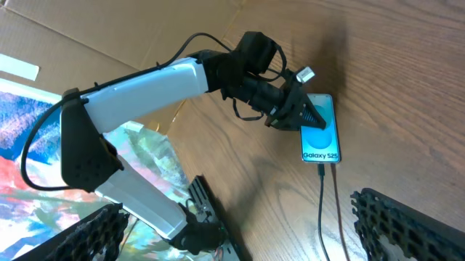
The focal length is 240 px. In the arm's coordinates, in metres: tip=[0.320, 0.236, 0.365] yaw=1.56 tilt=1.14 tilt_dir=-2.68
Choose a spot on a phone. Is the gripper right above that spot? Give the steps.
Phone: pixel (318, 140)
Going straight down, the gripper lands at: (418, 249)
Offset right in the image ≈ -0.095 m
Offset up in the image ≈ 0.189 m
Image right, in the arm's axes = (cos(yaw), sin(yaw)) = (cos(1.56), sin(1.56)) = (0.011, 1.000)
Image up, in the arm's axes = (-sin(yaw), cos(yaw)) = (-1.000, 0.011)
Move = offset right × image right + offset up × image up = -0.095 × (0.011, 1.000) + 0.189 × (-1.000, 0.011) = (-0.190, -0.093) m
Goal = tip + move = (0.320, 0.236) + (-0.190, -0.093) = (0.130, 0.143) m
Distance to move = √((-0.190)² + (-0.093)²) = 0.212 m
Lined up (within 0.02 m)? 0.212 ≥ 0.02, so no
